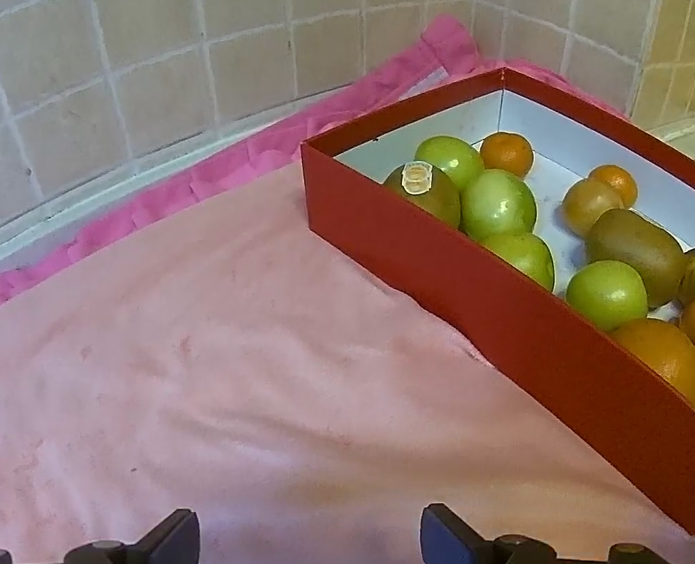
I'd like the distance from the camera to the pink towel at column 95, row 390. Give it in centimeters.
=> approx. 24.7 cm
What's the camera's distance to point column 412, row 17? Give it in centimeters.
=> approx. 45.9 cm
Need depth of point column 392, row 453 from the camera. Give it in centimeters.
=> approx. 22.4 cm
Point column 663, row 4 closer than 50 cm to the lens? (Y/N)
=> Y
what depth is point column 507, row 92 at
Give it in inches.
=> approx. 16.5 in
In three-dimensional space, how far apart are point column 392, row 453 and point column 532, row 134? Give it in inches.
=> approx. 12.5 in
